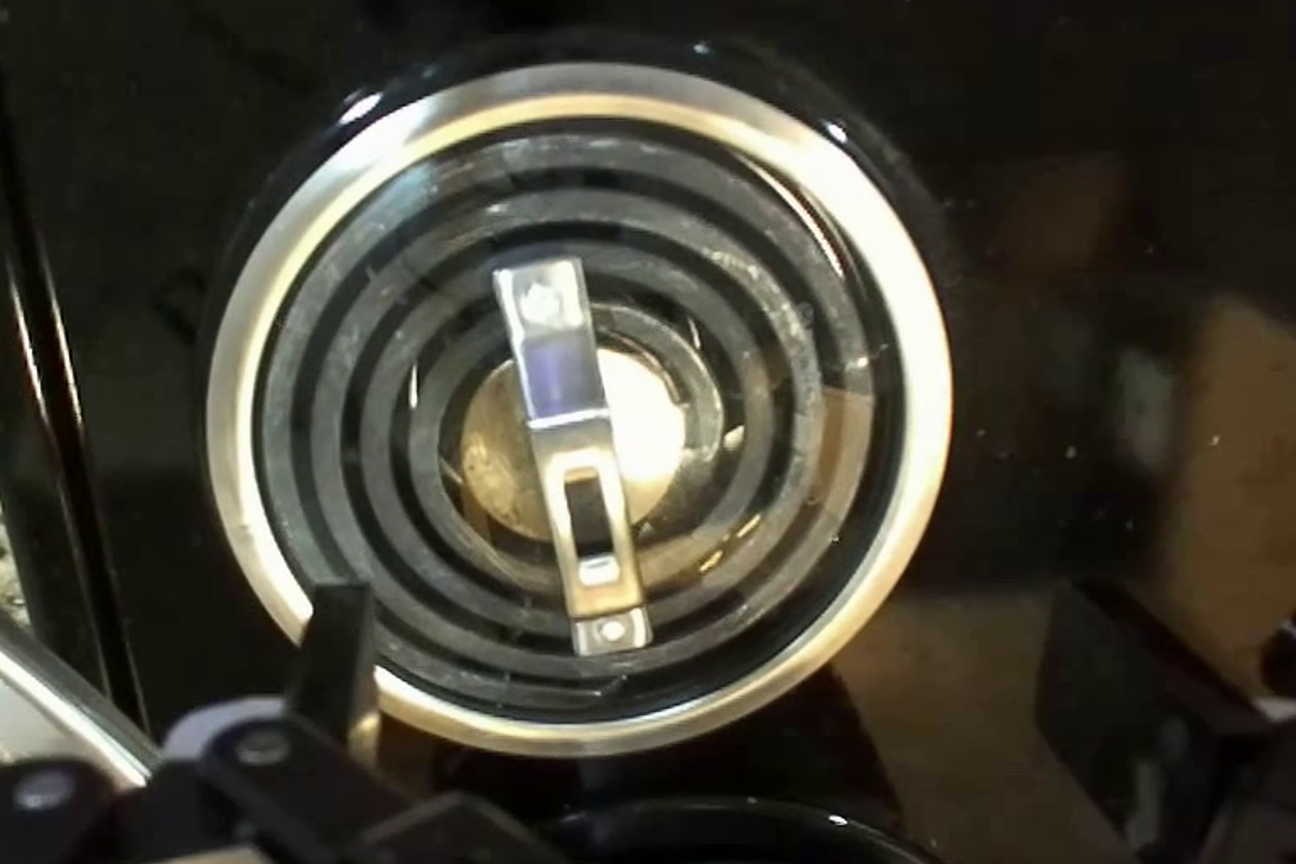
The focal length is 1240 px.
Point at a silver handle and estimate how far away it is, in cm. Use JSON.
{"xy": [540, 292], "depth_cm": 26.9}
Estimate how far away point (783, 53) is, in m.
0.276
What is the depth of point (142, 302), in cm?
29.6
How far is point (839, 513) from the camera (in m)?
0.309
